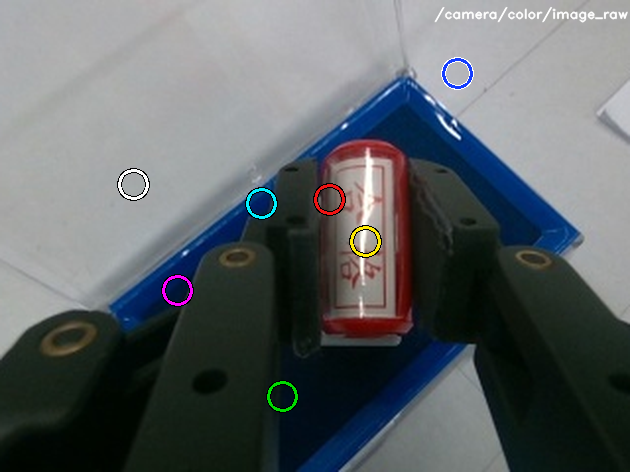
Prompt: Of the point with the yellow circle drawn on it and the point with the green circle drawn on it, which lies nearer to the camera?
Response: point with the yellow circle drawn on it

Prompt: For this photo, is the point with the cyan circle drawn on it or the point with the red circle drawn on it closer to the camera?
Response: point with the red circle drawn on it

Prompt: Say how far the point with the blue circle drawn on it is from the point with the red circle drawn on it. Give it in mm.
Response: 103

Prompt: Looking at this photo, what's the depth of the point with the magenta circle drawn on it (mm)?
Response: 139

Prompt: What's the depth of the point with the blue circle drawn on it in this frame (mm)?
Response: 172

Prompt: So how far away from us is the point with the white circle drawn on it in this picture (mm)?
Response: 165

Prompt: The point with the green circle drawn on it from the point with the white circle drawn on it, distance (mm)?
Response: 97

